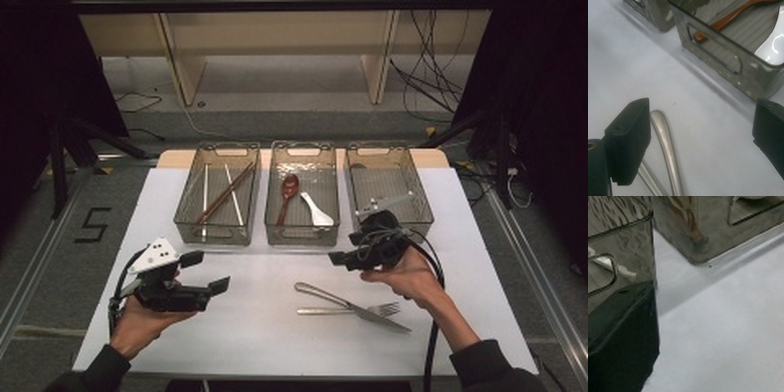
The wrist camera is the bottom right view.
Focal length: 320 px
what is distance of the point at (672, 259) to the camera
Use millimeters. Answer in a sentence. The estimated depth of the point at (672, 259) from the camera is 295 millimeters.
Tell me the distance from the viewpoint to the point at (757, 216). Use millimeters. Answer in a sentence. The point at (757, 216) lies at roughly 290 millimeters from the camera.
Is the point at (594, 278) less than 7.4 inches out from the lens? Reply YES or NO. NO
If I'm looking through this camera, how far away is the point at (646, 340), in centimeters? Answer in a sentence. The camera is separated from the point at (646, 340) by 9.1 centimeters.
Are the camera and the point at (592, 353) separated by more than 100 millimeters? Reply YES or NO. NO
